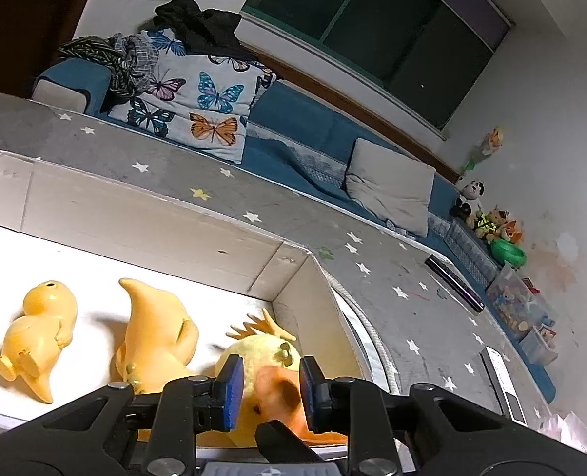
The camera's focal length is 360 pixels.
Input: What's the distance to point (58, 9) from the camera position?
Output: 136.4cm
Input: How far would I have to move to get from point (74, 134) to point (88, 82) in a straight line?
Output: 80.4cm
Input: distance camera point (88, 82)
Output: 99.3cm
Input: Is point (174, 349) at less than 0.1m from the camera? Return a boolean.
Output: false
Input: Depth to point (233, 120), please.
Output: 152.3cm
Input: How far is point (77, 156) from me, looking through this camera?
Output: 36.9cm
